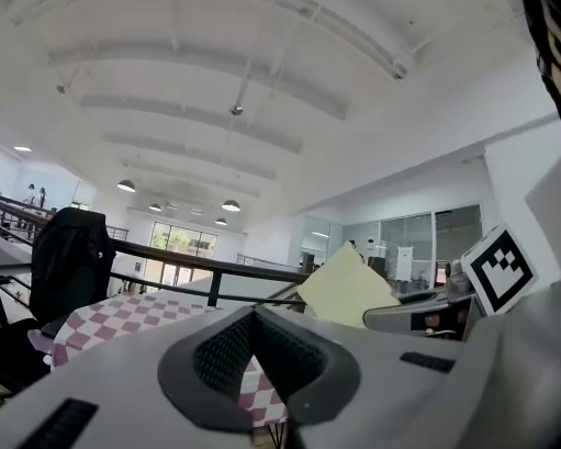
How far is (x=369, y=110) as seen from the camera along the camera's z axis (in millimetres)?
2138

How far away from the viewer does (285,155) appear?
3.923 m

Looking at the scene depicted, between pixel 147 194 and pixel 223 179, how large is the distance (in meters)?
3.410

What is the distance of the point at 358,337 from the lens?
6.7 centimetres

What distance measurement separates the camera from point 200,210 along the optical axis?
5.973 m

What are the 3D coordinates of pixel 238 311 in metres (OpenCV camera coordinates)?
(-0.024, 0.053, 0.091)

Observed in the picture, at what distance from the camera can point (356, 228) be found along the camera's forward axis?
4437mm

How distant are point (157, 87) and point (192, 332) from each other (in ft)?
12.837

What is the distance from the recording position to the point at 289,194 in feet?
13.090

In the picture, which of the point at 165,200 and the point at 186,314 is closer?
the point at 186,314

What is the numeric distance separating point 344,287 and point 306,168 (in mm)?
3537

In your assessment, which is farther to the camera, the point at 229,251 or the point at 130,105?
the point at 229,251

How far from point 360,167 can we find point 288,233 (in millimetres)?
2252

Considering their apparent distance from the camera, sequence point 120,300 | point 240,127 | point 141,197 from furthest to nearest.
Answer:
point 141,197
point 240,127
point 120,300

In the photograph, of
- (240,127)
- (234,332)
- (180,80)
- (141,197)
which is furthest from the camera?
(141,197)

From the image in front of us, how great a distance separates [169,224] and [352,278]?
6.810 metres

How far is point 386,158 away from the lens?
1.817 m

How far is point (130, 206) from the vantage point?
194.56 inches

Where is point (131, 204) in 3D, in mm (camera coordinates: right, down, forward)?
(-5858, -836, 4966)

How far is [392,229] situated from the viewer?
358.4 centimetres

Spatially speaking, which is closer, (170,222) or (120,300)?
(120,300)

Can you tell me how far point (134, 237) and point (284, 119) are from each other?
655.4 cm

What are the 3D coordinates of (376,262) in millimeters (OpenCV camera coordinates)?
(1049, 409, 1708)
